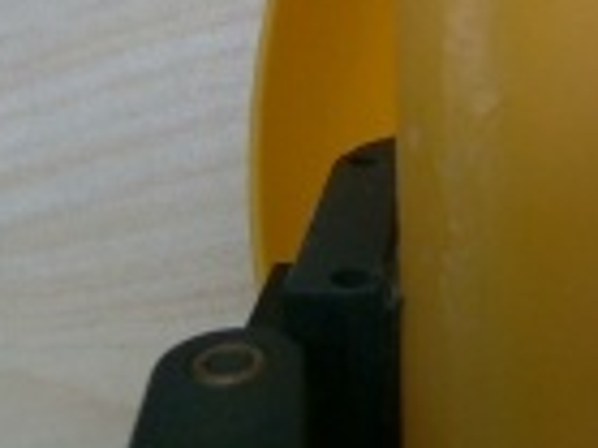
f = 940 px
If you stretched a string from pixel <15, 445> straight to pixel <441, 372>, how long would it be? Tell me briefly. ~12.8 cm
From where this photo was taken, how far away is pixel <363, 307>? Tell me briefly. 7.9 cm.
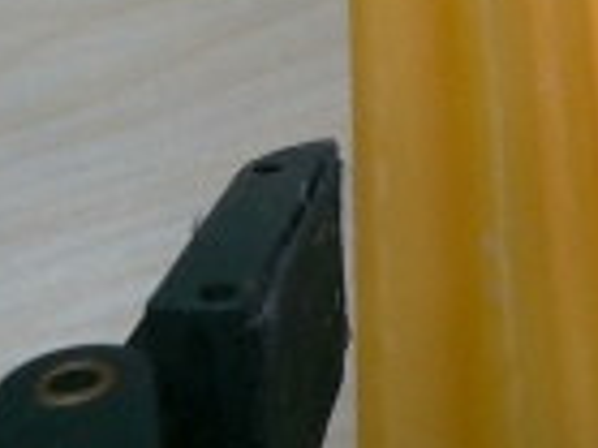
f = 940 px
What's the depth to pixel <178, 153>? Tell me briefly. About 25.2 cm.
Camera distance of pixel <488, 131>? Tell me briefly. Around 13.9 cm.
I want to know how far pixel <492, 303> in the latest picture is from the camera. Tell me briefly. Depth: 13.3 cm.
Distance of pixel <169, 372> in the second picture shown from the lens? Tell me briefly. Its depth is about 7.6 cm.
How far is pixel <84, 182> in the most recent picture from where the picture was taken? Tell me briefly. Around 25.4 cm.
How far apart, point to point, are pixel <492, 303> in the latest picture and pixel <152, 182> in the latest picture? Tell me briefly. Best guess: 13.6 cm.
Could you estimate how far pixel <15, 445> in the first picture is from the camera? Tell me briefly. Looks like 18.4 cm.
